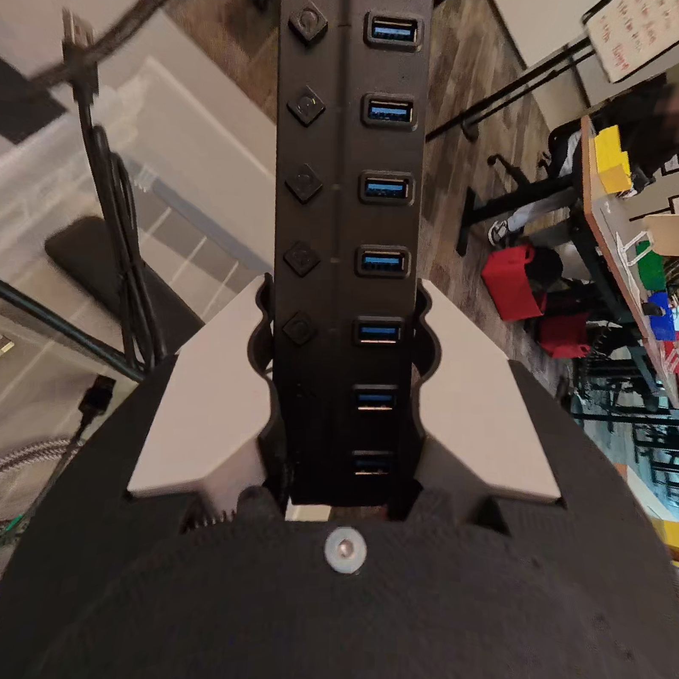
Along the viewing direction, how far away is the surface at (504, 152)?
around 2.850 meters

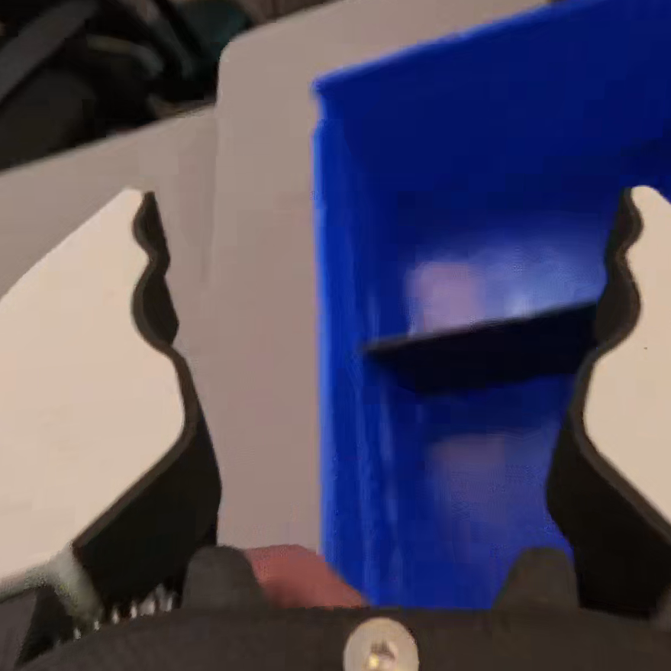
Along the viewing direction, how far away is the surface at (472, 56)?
around 0.283 meters

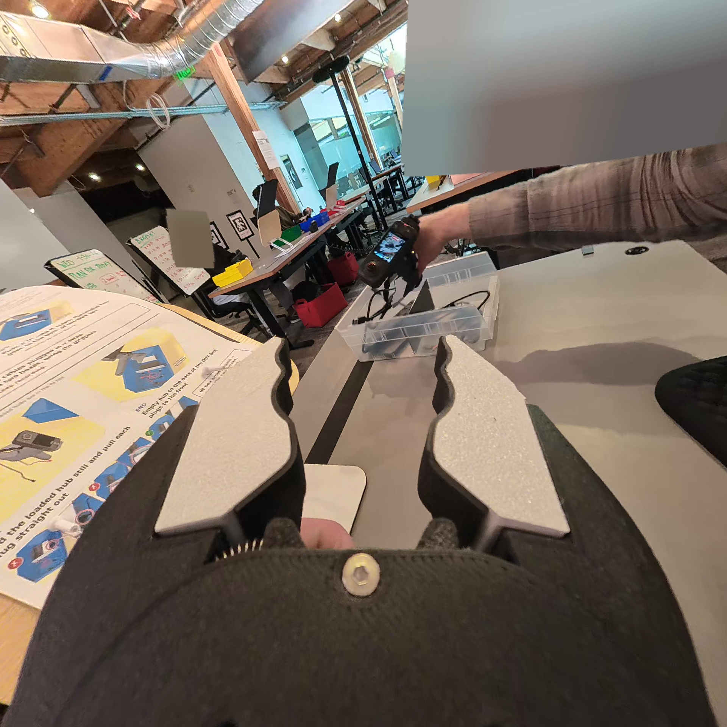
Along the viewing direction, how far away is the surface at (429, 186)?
around 1.999 meters

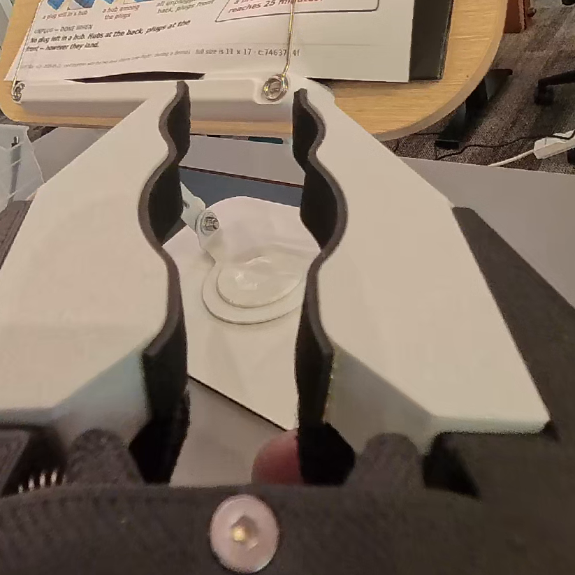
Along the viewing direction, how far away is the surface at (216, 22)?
around 0.236 meters

